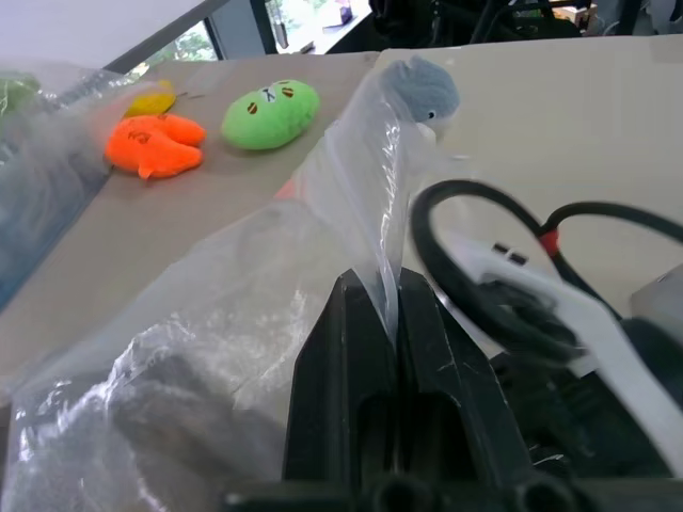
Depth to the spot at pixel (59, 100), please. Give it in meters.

The spot at pixel (59, 100) sits about 0.379m away.

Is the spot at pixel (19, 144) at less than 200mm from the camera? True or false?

false

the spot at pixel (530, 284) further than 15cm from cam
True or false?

false

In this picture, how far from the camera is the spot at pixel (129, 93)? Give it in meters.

Around 0.443m.

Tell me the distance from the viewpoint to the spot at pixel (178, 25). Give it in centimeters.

Approximately 91.3cm.

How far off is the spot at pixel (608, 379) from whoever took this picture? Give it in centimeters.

It's roughly 9.9cm from the lens.

